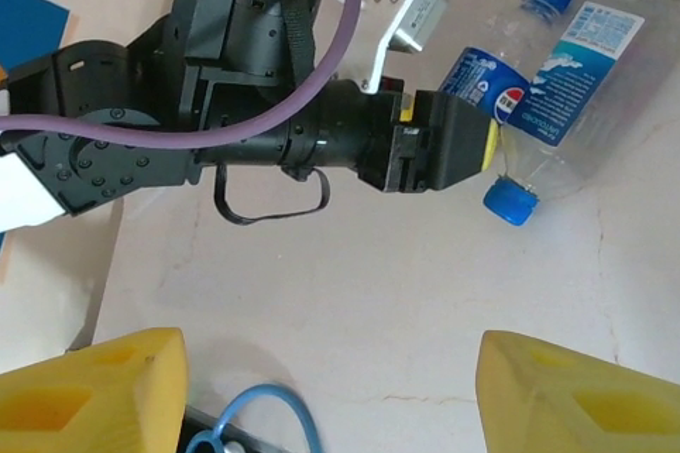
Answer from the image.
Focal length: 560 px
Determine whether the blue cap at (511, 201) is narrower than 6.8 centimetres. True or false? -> True.
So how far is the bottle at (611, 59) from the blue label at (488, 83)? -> 8 centimetres.
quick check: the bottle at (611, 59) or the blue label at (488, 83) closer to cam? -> The bottle.
